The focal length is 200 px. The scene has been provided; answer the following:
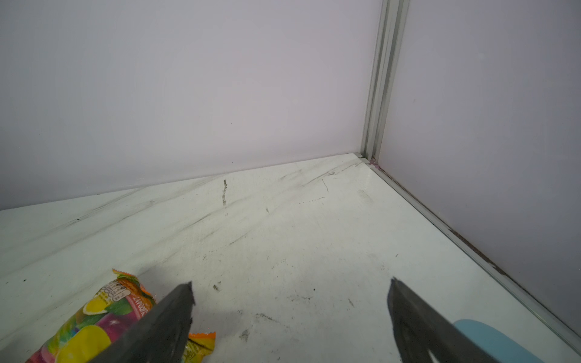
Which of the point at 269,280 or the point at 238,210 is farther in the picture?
the point at 238,210

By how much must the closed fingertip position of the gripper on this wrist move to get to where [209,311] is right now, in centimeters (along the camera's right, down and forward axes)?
(-7.5, 7.0, 10.0)

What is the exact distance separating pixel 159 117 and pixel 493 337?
487 millimetres

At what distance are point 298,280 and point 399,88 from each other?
0.366m

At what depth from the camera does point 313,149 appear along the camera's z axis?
1.515 feet

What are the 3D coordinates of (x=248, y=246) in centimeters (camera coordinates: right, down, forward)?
(-4.9, 8.3, 25.7)

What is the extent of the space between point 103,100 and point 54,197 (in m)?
0.206

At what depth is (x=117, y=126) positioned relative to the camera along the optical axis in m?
0.345

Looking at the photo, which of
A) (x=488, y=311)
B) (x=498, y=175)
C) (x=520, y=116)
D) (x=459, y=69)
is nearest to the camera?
(x=488, y=311)

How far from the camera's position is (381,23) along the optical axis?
0.369 metres

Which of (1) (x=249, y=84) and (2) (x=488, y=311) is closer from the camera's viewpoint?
(2) (x=488, y=311)

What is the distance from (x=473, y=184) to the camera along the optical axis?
28.4cm

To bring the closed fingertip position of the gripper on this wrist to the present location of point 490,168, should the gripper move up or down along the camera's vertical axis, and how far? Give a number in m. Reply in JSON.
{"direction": "up", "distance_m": 0.060}

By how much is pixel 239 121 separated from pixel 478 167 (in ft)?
1.247

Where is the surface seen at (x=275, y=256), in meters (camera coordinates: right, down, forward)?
(-0.014, 0.090, 0.244)

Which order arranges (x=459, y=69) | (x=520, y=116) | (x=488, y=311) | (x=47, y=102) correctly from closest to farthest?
(x=488, y=311) < (x=520, y=116) < (x=459, y=69) < (x=47, y=102)

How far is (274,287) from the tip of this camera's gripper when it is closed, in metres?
0.133

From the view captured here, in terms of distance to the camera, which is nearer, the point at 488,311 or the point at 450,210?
the point at 488,311

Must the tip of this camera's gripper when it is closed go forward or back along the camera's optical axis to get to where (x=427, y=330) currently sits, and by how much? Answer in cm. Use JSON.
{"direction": "back", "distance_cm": 2.7}

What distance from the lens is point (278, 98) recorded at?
0.391 meters

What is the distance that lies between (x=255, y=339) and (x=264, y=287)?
4.5 cm

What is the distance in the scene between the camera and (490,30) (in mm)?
239

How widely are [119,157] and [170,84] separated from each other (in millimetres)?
161

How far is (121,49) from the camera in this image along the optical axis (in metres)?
0.301

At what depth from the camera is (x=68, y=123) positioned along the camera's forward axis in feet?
1.073

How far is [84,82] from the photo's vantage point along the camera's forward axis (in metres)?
0.308

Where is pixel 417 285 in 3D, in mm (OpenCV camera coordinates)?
(135, 105, 210)
